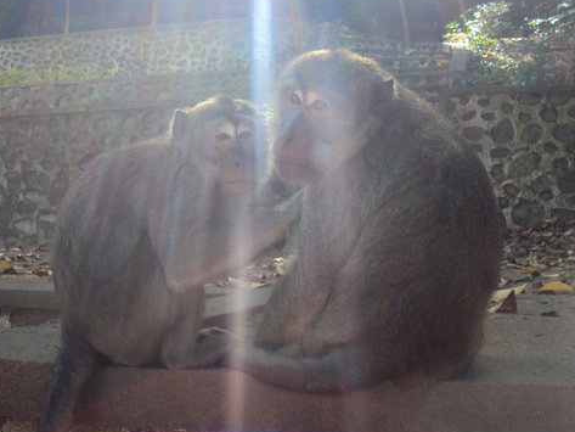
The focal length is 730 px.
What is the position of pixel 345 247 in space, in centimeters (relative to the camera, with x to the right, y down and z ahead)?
(19, 10, 240)

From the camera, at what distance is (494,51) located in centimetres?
1711

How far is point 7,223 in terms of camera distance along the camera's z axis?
11.0m

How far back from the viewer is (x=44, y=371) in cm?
276

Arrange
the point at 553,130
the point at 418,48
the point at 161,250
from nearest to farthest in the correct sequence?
the point at 161,250
the point at 553,130
the point at 418,48

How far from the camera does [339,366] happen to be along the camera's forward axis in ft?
7.53

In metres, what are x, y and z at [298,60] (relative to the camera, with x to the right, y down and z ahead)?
(0.04, -0.59, 2.76)

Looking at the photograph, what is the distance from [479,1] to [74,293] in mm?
28815

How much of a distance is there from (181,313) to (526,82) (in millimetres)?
8872

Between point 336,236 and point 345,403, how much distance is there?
53cm

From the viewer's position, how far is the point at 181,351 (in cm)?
277

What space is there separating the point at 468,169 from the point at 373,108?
39cm

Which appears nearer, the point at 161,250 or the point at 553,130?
the point at 161,250

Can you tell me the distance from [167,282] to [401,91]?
115 centimetres

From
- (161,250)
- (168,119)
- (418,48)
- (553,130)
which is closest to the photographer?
(161,250)

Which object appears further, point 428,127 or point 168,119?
point 168,119

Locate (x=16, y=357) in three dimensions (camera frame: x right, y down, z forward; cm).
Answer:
(-108, 56, 285)

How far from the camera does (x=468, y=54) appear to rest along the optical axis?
48.2 feet

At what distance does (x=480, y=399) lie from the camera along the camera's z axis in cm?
230

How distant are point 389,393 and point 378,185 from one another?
66cm

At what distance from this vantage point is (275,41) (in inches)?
699

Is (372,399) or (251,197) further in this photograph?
(251,197)

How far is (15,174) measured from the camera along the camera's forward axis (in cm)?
1114
